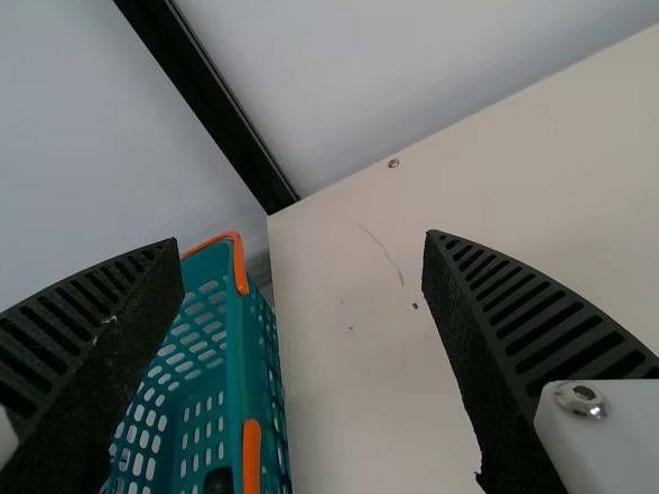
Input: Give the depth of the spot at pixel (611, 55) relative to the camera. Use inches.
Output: 18.6
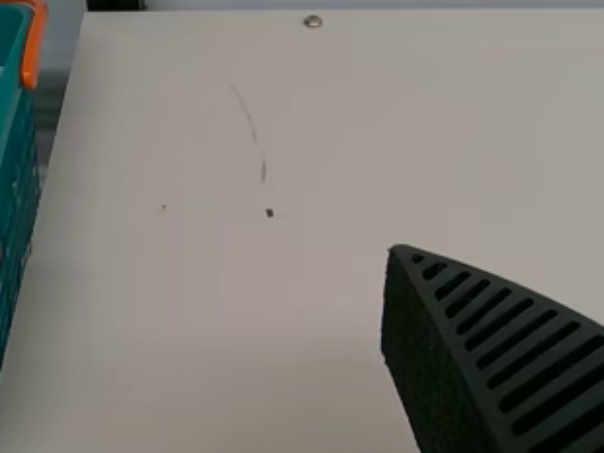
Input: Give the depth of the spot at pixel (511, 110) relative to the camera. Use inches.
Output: 20.0
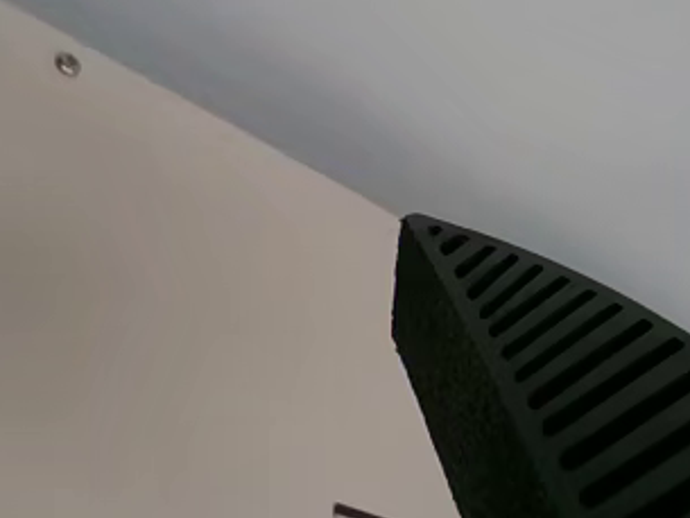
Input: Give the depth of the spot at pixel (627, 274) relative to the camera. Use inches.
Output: 28.3
